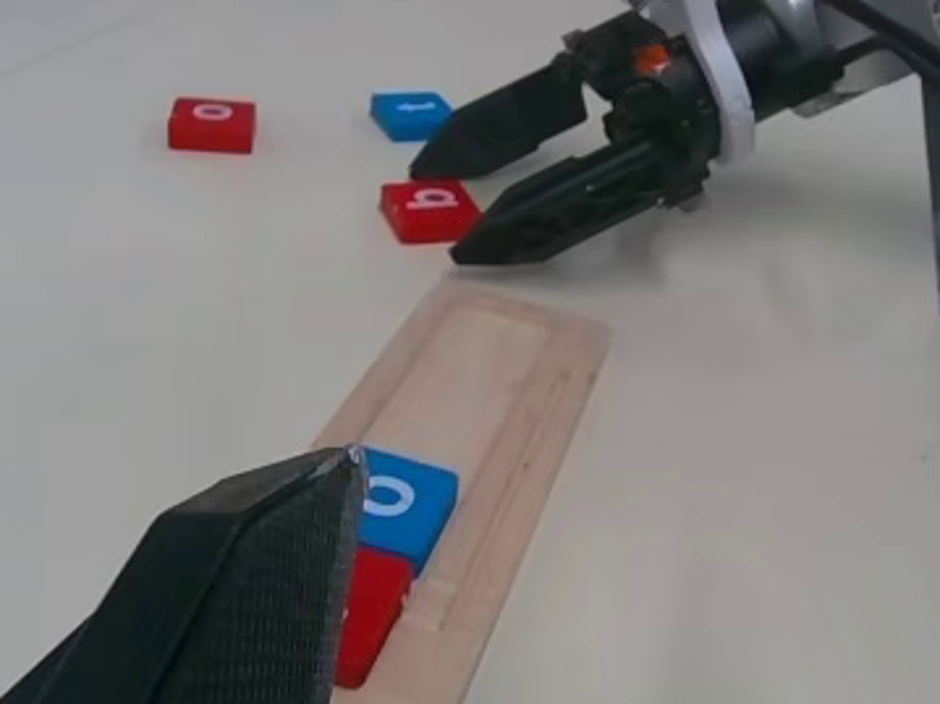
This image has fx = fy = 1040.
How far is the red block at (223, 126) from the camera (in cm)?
33.4
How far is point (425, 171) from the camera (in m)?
0.358
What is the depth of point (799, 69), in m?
0.331
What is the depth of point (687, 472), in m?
0.261
